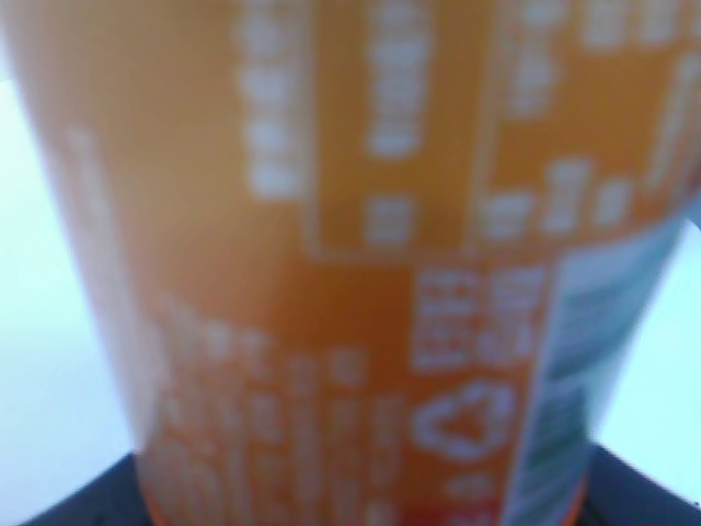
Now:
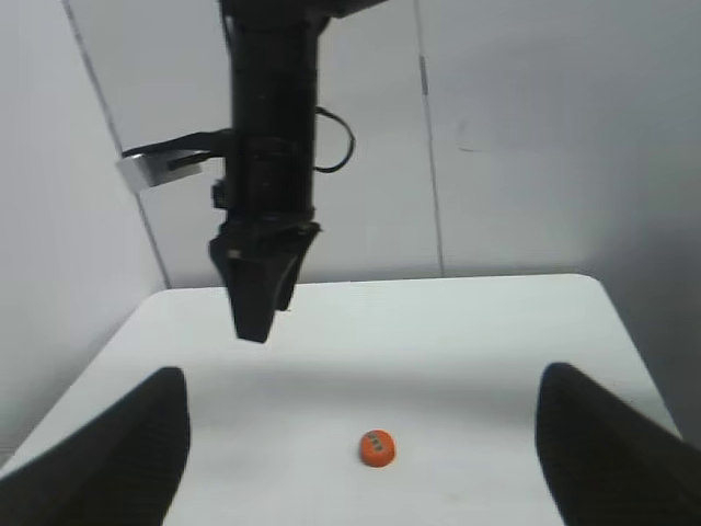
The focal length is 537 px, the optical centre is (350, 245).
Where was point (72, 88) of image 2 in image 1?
out of view
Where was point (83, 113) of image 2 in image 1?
out of view
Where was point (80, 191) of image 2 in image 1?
out of view
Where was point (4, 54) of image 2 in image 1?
out of view
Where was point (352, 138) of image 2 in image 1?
out of view
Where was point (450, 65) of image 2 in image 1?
out of view
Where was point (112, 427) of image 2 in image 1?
on the gripper
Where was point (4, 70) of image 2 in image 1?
out of view
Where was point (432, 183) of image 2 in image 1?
out of view
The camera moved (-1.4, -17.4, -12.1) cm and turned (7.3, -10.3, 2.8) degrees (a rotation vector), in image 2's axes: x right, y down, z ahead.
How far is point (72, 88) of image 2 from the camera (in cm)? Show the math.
Same point in image 1: out of view, so can't triangulate
Depth by eye ≈ 66.8 cm
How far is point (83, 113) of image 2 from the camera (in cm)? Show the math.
Same point in image 1: out of view, so can't triangulate
Depth by eye ≈ 68.3 cm
